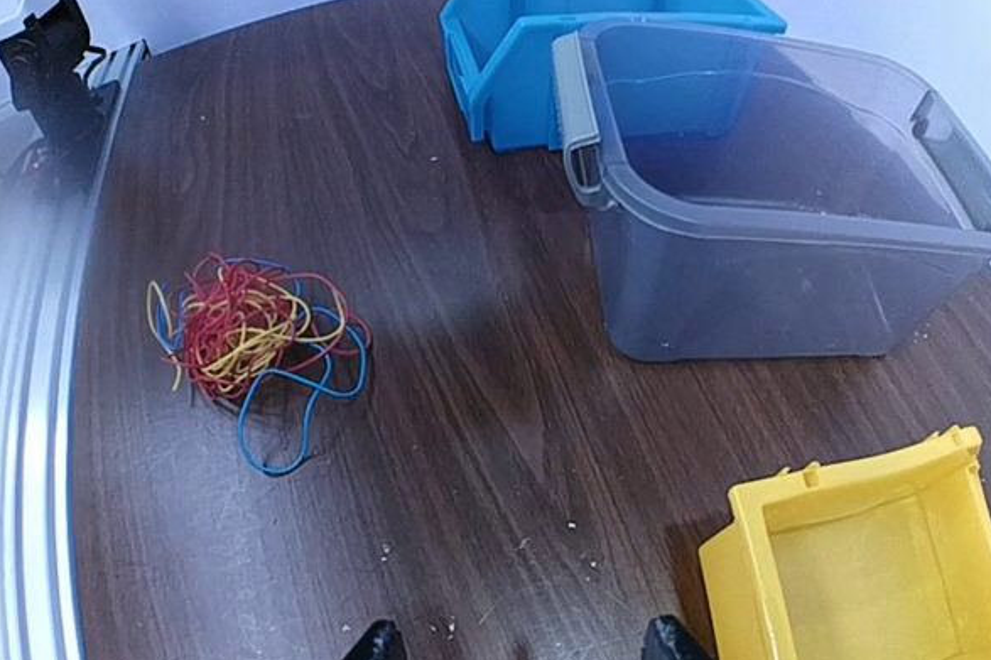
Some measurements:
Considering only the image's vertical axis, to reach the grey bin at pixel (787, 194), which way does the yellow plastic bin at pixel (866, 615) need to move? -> Up.
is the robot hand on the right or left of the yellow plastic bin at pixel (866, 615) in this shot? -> Left.
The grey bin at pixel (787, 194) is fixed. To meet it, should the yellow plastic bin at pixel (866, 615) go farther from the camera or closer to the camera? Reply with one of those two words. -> Farther.
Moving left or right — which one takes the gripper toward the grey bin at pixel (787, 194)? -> Right.
